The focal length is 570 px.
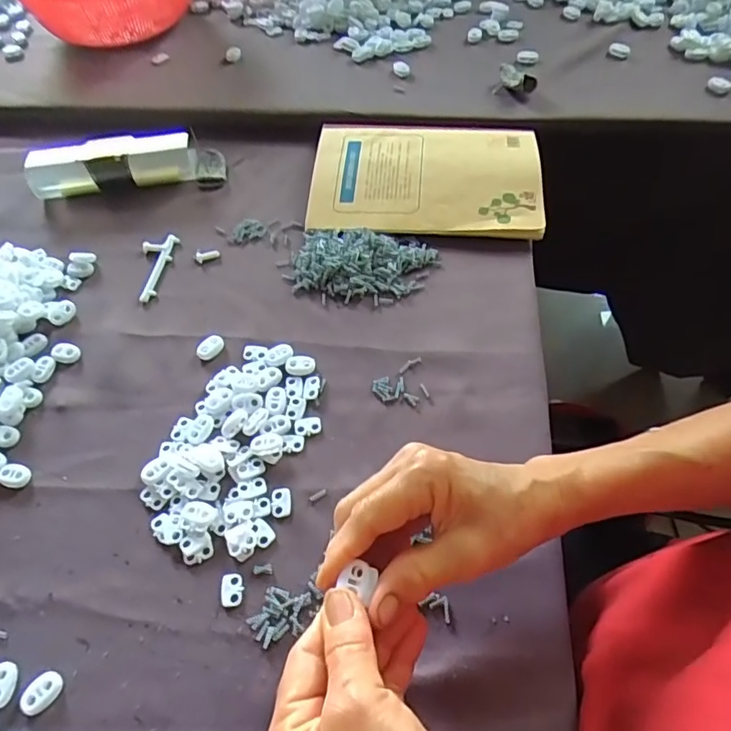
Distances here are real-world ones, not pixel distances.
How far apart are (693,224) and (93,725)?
0.684 meters

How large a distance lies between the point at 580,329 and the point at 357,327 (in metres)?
0.724

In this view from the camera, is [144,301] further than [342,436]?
Yes

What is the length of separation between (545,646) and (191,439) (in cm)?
26.0

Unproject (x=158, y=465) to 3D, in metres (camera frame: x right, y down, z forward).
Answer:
(-0.141, 0.069, 0.387)

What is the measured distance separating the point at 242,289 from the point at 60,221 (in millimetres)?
218

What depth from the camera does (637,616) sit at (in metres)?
0.317

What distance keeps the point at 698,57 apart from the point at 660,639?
2.011ft

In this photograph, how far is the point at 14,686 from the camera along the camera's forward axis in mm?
322

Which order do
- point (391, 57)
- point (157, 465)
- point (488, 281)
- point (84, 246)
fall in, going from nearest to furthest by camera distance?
point (157, 465) → point (488, 281) → point (84, 246) → point (391, 57)

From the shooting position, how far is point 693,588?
12.11 inches

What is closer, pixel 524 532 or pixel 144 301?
pixel 524 532

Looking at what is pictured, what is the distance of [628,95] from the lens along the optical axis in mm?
583

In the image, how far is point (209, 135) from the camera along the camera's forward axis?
601 millimetres

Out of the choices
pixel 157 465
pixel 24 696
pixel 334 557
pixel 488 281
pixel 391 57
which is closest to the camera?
pixel 334 557

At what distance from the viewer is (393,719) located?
0.209 m

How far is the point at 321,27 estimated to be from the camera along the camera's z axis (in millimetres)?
685

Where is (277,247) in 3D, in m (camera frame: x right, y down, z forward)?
(-0.079, -0.106, 0.509)

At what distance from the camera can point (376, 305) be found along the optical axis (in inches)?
18.30

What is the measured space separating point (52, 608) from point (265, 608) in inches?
5.20

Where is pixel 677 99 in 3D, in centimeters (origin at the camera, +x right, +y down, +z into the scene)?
(31.8, -27.1, 57.8)

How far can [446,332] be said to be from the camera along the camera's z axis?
445mm

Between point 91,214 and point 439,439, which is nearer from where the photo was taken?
point 439,439
